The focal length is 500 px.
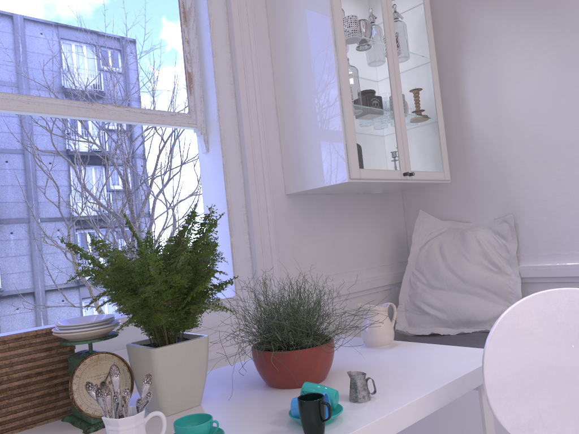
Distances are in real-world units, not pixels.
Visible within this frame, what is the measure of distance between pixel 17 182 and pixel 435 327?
13.1ft

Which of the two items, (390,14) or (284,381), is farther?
(390,14)

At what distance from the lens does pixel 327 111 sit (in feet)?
7.00

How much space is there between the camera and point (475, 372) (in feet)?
4.48

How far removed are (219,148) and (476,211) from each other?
1406 millimetres

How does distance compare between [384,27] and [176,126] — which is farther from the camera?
[384,27]

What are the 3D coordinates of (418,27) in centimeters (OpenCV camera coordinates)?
(66, -97, 256)

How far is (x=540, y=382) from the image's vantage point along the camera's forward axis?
1.13 metres

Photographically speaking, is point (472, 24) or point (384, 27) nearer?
point (384, 27)

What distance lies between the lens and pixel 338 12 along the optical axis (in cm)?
212

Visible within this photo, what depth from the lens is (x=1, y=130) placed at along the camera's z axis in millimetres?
4595

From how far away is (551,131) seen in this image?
2.37 metres

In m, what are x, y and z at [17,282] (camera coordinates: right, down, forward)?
(-2.47, 0.60, 4.55)

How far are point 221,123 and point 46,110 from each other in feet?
2.28

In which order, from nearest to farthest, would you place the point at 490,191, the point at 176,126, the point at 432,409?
the point at 432,409 → the point at 176,126 → the point at 490,191

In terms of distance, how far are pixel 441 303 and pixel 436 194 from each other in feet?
2.12

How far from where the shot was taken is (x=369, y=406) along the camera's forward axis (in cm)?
116

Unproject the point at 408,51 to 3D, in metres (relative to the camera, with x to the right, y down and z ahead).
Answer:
(0.59, -0.81, 2.47)

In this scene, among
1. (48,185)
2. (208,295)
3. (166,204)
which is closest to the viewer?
(208,295)

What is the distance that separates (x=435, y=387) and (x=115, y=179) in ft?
15.3

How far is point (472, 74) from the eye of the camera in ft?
8.66

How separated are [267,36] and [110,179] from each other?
134 inches

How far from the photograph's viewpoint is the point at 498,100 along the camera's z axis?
2545 mm
